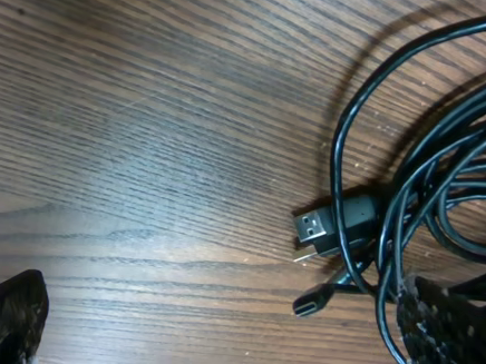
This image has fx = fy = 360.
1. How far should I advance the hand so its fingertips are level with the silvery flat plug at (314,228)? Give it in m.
0.070 m
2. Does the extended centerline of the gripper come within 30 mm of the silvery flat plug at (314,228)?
no
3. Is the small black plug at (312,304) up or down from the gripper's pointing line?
down
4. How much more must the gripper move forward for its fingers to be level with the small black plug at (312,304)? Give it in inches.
2.8 in
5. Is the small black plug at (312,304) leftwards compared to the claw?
no
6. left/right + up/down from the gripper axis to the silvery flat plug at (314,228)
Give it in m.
0.043 m to the right, then 0.030 m down
